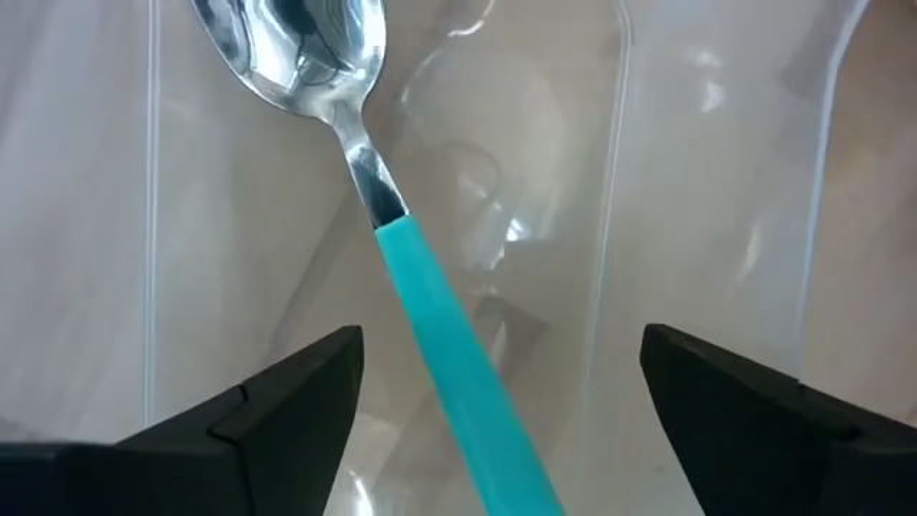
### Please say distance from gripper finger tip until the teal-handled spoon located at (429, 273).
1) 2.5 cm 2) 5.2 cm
1

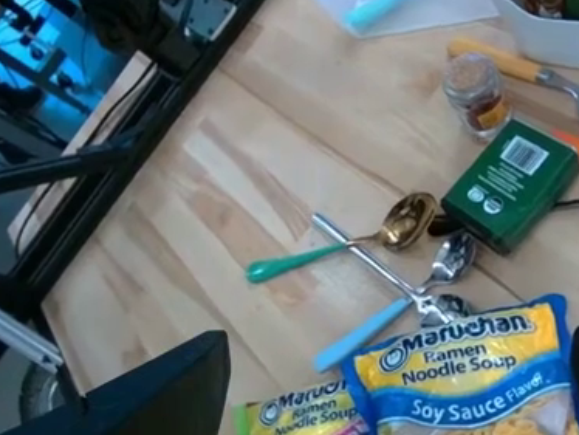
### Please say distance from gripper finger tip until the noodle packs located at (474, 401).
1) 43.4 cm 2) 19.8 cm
2

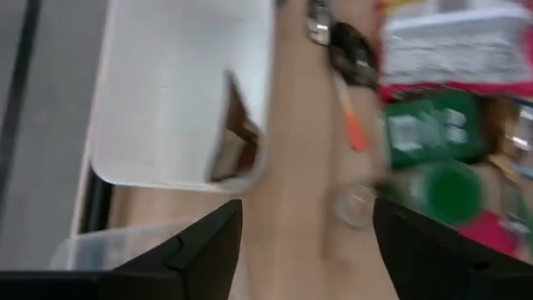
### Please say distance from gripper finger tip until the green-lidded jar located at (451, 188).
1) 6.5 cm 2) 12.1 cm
2

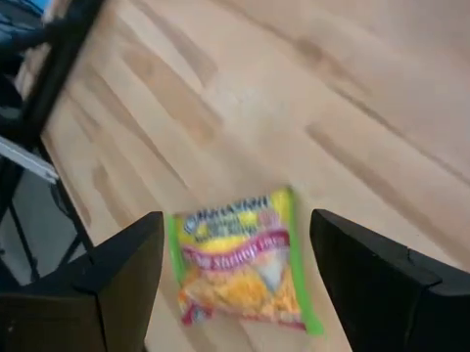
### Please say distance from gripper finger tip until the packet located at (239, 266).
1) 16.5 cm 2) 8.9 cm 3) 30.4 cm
1

